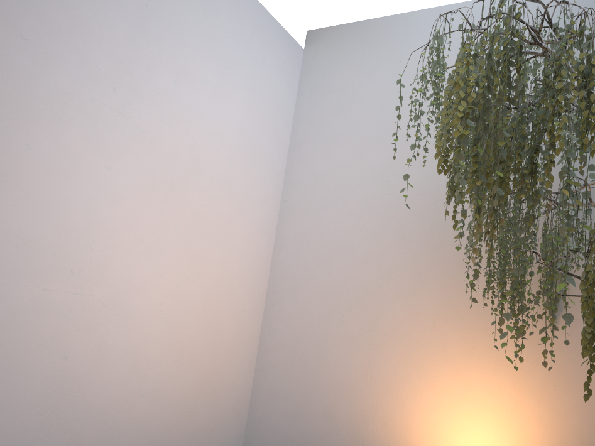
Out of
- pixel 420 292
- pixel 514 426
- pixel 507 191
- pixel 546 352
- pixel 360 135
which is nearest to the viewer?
pixel 507 191

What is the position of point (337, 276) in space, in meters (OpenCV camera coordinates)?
(0.26, 0.34, 3.45)

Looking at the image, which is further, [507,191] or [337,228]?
[337,228]

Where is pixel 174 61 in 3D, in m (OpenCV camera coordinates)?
(-0.64, -0.85, 3.18)

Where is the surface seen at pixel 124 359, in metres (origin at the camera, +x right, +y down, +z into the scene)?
(-0.80, 0.67, 2.82)

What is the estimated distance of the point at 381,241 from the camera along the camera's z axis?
11.0 feet

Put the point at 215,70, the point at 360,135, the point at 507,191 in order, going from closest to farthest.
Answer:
the point at 507,191 < the point at 215,70 < the point at 360,135

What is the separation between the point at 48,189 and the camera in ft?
8.50

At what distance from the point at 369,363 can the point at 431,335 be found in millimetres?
429

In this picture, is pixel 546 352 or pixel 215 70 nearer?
pixel 546 352

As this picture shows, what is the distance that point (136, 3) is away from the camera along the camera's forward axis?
3007 mm

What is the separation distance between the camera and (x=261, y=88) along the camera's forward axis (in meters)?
3.77

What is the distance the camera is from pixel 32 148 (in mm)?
2554

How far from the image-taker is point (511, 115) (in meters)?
2.07

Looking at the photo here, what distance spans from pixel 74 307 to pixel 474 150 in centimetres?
191

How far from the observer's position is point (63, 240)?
263 centimetres

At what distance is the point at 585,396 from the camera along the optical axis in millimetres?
1359

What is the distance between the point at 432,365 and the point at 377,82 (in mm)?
1988

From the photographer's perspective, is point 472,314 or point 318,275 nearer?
point 472,314

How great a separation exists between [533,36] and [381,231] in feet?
5.96

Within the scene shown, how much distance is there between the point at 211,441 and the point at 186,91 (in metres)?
2.00

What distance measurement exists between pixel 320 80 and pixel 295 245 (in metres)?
1.24

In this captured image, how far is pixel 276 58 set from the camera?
3921 mm
